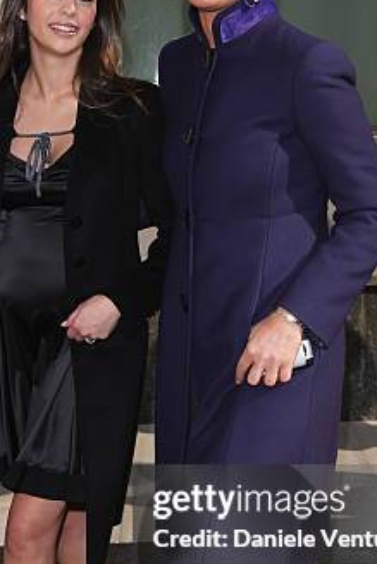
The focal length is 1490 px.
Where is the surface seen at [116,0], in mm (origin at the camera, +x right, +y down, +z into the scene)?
(-177, -690, 3699)

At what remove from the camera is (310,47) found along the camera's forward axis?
321 cm

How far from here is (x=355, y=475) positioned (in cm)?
670

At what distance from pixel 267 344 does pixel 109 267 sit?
59 centimetres

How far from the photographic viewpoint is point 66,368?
11.7 feet

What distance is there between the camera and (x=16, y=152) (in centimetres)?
359

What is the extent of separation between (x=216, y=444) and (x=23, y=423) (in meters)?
0.58

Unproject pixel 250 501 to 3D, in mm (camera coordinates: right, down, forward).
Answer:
(134, 473, 3205)

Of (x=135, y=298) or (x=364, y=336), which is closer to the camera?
(x=135, y=298)

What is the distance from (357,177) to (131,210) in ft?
2.23

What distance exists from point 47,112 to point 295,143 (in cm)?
72

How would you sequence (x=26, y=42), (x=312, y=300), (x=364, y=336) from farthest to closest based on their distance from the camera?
1. (x=364, y=336)
2. (x=26, y=42)
3. (x=312, y=300)

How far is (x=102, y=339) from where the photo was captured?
3523 mm

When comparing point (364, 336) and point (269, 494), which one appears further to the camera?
point (364, 336)

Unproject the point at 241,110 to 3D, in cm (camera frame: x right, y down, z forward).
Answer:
(12, -37, 325)

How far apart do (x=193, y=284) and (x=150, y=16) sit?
493 cm

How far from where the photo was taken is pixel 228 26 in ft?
10.8

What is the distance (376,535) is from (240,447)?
9.23 ft

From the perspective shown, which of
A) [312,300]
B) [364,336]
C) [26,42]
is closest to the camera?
[312,300]

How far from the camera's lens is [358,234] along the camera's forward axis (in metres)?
3.15

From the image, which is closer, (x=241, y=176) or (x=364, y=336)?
(x=241, y=176)

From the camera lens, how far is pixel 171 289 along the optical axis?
135 inches

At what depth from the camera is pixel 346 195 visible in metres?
3.15
